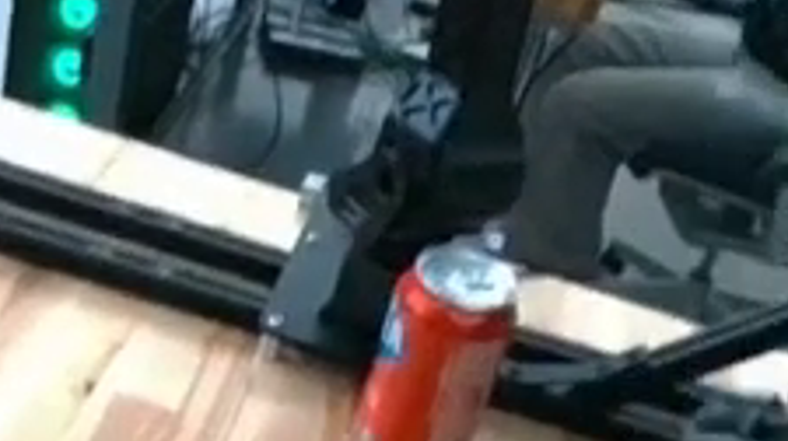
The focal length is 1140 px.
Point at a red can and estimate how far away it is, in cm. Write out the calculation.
Location: (436, 362)
Opposite edges: (380, 345), (493, 380)
Span in the image = √((493 - 380)² + (380 - 345)²) = 118 px
Actual span ≈ 6.2 cm
Depth = focal length × actual span / span in the image = 1140 × 6.2 / 118 = 59.9 cm
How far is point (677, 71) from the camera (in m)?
1.992
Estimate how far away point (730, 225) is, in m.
2.094
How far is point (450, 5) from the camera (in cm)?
60.5
